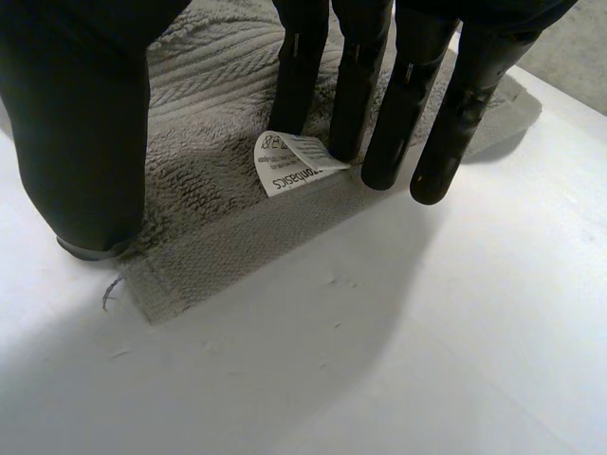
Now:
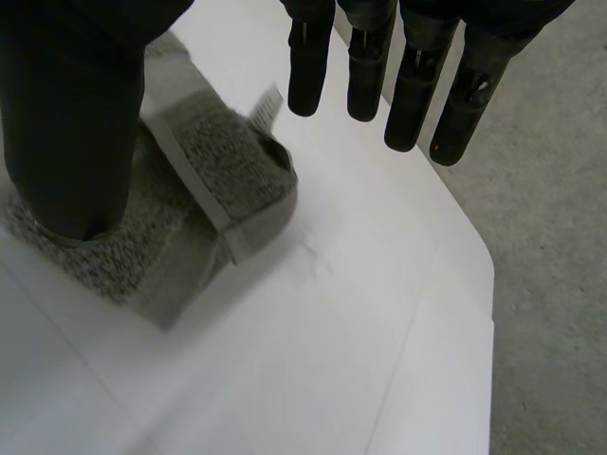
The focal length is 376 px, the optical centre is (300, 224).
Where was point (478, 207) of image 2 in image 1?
out of view
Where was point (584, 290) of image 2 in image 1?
out of view
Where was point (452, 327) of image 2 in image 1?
out of view
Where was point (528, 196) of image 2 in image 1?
out of view
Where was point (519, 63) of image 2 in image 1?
out of view
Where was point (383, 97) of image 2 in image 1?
[556, 88]
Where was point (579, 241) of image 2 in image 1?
out of view
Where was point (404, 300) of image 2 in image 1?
out of view
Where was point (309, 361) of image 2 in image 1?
out of view
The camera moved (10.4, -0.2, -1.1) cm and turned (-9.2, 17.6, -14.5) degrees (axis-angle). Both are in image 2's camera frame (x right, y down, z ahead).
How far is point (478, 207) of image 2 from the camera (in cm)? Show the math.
In image 1: out of view, so can't triangulate
Depth by eye ≈ 59.0 cm
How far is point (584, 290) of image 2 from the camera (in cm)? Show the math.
In image 1: out of view, so can't triangulate
Depth by eye ≈ 56.9 cm
